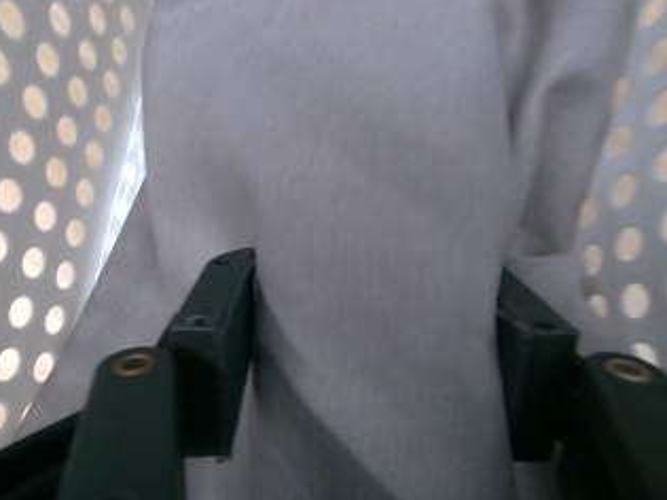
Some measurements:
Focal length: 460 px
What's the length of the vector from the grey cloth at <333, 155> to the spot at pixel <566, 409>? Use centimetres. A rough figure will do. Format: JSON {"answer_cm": 6}
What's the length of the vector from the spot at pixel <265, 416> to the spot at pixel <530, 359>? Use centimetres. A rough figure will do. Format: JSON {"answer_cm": 5}
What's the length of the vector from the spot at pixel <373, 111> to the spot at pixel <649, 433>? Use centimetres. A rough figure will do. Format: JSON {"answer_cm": 7}
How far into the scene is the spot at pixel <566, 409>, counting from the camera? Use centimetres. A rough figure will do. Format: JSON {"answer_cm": 7}
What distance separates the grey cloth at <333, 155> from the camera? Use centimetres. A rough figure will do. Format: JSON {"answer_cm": 9}
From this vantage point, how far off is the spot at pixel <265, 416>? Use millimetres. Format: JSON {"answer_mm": 83}
